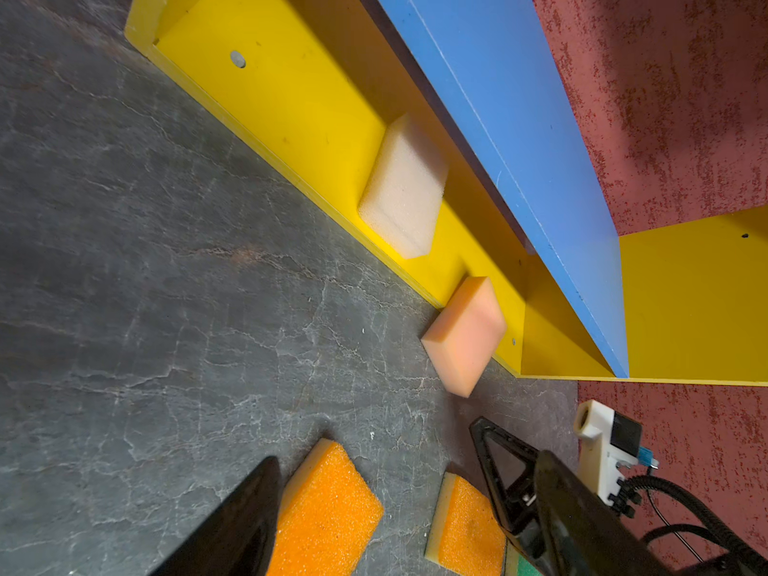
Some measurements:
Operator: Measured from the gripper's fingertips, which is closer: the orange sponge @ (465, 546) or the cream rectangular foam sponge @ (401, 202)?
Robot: The cream rectangular foam sponge
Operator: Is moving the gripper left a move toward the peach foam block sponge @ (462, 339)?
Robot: No
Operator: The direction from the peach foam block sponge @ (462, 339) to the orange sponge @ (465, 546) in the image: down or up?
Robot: Down
